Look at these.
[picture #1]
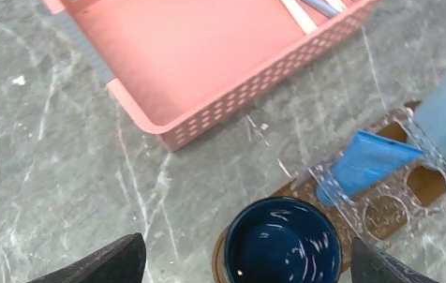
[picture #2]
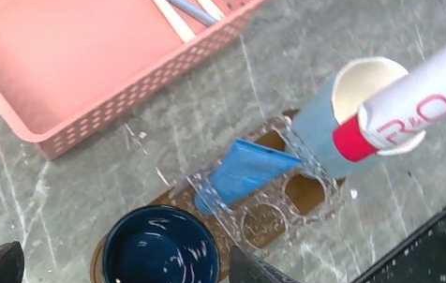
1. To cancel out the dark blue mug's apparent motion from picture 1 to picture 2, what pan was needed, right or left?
Left.
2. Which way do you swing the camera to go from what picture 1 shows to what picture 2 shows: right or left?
Right.
